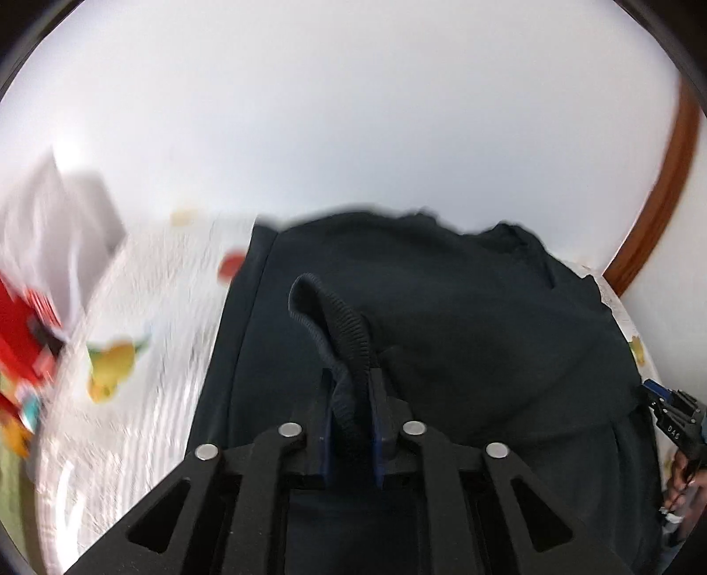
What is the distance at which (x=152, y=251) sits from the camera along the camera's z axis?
256 mm

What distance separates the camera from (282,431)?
0.246ft

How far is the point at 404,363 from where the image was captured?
195 millimetres

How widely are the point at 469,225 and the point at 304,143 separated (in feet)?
0.892

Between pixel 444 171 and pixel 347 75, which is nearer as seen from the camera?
pixel 347 75

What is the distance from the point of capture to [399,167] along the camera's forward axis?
0.313 m

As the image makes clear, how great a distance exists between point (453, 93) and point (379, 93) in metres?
0.091

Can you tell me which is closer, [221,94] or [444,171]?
[221,94]

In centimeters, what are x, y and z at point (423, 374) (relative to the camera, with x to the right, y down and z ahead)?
(5.4, 5.1, 18.9)

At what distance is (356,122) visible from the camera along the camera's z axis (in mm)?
265

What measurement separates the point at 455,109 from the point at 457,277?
21.2 cm

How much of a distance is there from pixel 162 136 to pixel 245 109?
12.2cm

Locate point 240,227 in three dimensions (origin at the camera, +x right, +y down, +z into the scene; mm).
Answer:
(-136, -96, 306)

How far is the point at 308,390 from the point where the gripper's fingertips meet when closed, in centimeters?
6.5

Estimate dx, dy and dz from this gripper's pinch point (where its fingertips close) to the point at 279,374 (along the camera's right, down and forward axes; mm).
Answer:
(-51, 16, 57)

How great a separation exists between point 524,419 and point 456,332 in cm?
9.2

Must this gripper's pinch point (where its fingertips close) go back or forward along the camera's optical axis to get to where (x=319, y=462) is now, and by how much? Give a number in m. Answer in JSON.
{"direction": "back", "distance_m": 0.064}

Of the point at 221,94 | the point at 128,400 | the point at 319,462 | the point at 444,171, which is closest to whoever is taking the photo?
the point at 319,462

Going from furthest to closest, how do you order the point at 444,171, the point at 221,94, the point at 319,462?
the point at 444,171
the point at 221,94
the point at 319,462

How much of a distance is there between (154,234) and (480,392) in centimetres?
39.6

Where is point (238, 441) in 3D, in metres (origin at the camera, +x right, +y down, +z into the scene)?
(-0.073, 0.089, 0.149)

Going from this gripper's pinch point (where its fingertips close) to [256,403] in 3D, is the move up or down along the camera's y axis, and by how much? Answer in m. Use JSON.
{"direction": "down", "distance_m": 0.033}

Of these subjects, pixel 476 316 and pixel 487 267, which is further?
pixel 487 267

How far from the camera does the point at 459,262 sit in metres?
0.280

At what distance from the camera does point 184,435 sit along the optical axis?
15.2cm

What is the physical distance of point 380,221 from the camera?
0.317 metres

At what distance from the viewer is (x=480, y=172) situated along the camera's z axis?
0.314 meters
